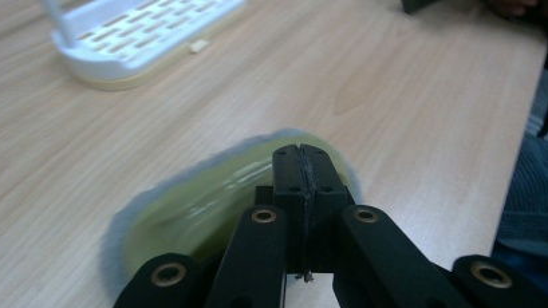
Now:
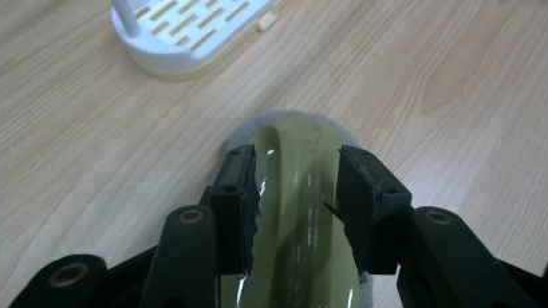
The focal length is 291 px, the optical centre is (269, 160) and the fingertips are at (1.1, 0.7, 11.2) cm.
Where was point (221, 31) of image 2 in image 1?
[155, 48]
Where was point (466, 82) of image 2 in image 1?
[372, 90]
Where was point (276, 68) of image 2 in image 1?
[205, 81]
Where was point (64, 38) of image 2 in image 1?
[11, 57]
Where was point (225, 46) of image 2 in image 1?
[158, 61]
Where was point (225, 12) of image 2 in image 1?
[160, 36]
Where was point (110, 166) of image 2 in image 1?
[37, 160]
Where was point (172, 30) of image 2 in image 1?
[111, 48]
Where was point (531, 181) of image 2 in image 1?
[431, 167]
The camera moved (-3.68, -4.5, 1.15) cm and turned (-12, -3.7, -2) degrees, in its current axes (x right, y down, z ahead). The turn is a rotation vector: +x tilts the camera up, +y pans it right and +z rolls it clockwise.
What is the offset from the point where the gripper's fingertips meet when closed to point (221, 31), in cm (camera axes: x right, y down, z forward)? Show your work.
Match in image 1: (155, 48)
Lens distortion: small
With the camera's turn undone = (155, 48) rotated by (12, 3.7, 2) degrees = (170, -30)
Disparity in y = -30 - 31 = -61 px
Pixels from centre = -30 - 160 = -190 px
Depth = (focal length × move down - pixels from centre × move ahead) / disparity = (291 × (-4.5) - (-190) × 1.15) / (-61) = (-1309.5 - (-218.5)) / (-61) = -1091 / (-61) = 17.9 cm
Right of the camera = (x - centre x) × depth / focal length = (221 - 269) × 17.9 / 291 = -3.0 cm
Down from the camera = (y - centre y) × depth / focal length = (31 - 160) × 17.9 / 291 = -7.9 cm
From the fingertips = (right, down, depth) - fingertips = (-3.0, -7.9, 17.9) - (1.1, 0.7, 11.2) = (-4.1, -8.6, 6.7) cm
Between the fingers? no
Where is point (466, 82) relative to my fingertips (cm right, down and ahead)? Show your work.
Match in image 1: (372, 90)
Lens distortion: small
With the camera's turn undone = (372, 90) rotated by (12, 3.7, 2) degrees = (407, 23)
Disparity in x = 407 - 466 = -59 px
Pixels from centre = 407 - 269 = 138 px
Depth = (focal length × move right - pixels from centre × move ahead) / disparity = (291 × (-3.68) - 138 × 1.15) / (-59) = (-1070.88 - 158.7) / (-59) = -1229.58 / (-59) = 20.8 cm
Right of the camera ≈ 14.3 cm
Down from the camera ≈ -5.6 cm
From the fingertips = (right, down, depth) - fingertips = (14.3, -5.6, 20.8) - (1.1, 0.7, 11.2) = (13.2, -6.3, 9.6) cm
Between the fingers? no
